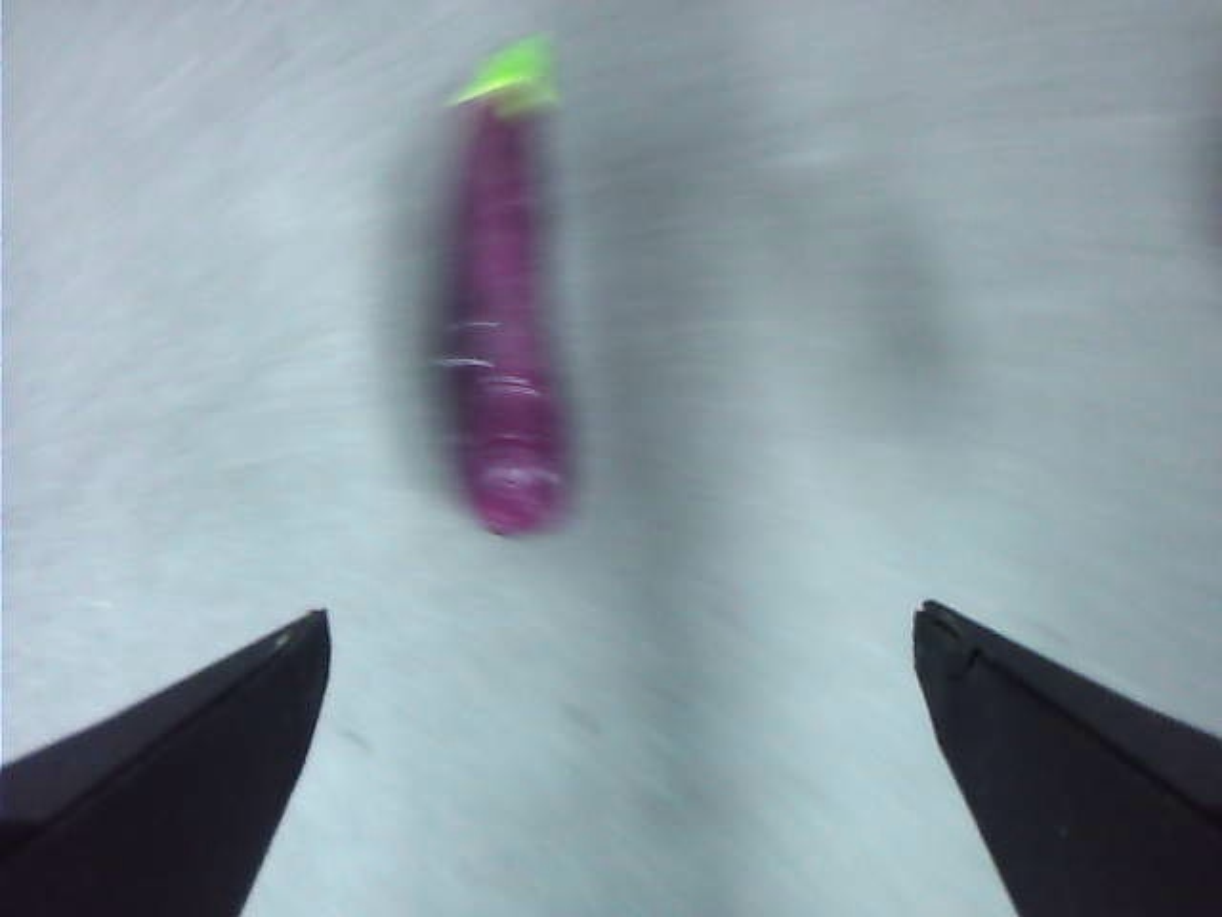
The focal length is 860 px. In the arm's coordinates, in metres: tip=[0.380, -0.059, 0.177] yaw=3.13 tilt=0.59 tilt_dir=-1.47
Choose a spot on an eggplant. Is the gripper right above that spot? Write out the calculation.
Eggplant: at (506, 415)
Spot straight below the gripper: (664, 648)
Offset right in the image ≈ -0.047 m
Offset up in the image ≈ 0.071 m
Image right, in the arm's axes = (cos(yaw), sin(yaw)) = (cos(3.13), sin(3.13)) = (-1.000, 0.012)
Image up, in the arm's axes = (-sin(yaw), cos(yaw)) = (-0.012, -1.000)
Move = offset right × image right + offset up × image up = -0.047 × (-1.000, 0.012) + 0.071 × (-0.012, -1.000) = (0.046, -0.072) m
New position = tip + move = (0.380, -0.059) + (0.046, -0.072) = (0.426, -0.131) m
Length of the move = √(0.046² + (-0.072)²) = 0.085 m
Lined up (within 0.02 m)? 0.085 ≥ 0.02, so no
